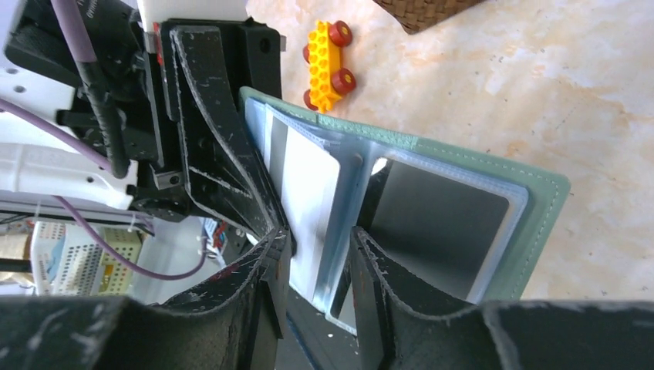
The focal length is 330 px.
lateral correction for the green cover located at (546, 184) (centimeters; count right as positive) = 8.0
camera-to-green cover distance (centimeters) = 11.5
